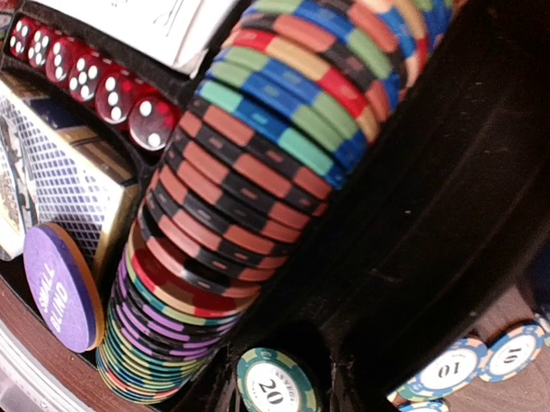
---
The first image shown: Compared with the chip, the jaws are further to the left in the image.
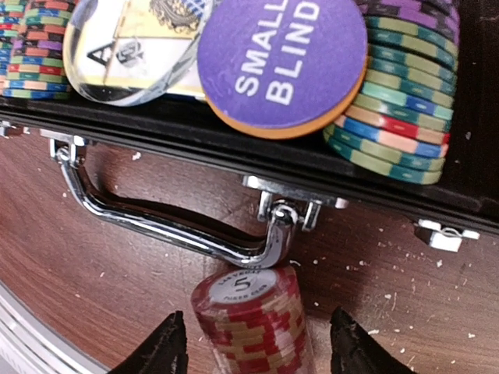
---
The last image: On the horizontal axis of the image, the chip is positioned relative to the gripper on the right.
